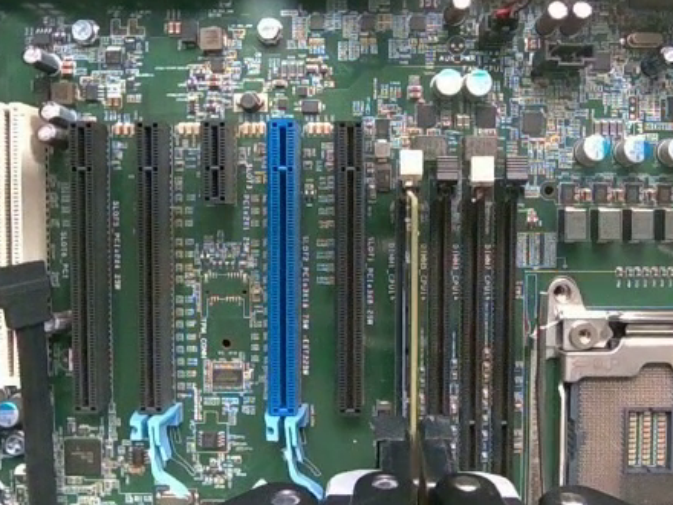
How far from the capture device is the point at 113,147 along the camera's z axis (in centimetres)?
19.5

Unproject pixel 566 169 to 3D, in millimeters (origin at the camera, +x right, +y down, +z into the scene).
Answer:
(73, -27, 187)

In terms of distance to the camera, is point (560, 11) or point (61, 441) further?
point (61, 441)

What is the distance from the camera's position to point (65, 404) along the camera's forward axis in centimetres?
20.3

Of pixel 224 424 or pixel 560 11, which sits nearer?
pixel 560 11

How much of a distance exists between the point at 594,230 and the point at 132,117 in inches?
5.94

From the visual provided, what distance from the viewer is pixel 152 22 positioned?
192 millimetres

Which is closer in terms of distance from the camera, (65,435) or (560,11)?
(560,11)

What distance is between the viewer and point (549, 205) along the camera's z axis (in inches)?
7.41

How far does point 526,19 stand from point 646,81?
0.04 m

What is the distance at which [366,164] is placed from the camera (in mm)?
189

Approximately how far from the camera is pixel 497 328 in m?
0.19

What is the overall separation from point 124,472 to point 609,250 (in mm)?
173

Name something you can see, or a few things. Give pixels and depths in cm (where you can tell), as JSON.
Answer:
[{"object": "CPU socket", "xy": [647, 418], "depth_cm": 18.8}, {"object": "ram", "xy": [415, 312]}]

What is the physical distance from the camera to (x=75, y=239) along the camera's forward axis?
7.61 inches

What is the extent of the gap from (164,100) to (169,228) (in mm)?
41

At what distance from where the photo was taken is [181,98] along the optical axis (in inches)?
7.60

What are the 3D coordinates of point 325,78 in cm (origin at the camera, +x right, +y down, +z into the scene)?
(-0.4, -5.5, 19.0)
